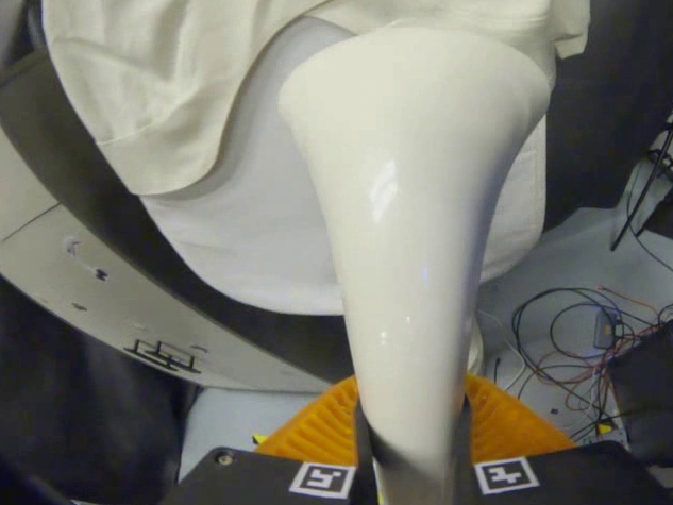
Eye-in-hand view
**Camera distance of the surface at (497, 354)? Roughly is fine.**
That's 35 in.

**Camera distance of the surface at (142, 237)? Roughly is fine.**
That's 13 in.

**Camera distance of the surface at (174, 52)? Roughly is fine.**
That's 7 in.

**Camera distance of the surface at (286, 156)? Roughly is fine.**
That's 9 in.

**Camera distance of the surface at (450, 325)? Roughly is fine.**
That's 4 in.

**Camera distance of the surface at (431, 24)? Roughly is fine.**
That's 6 in.

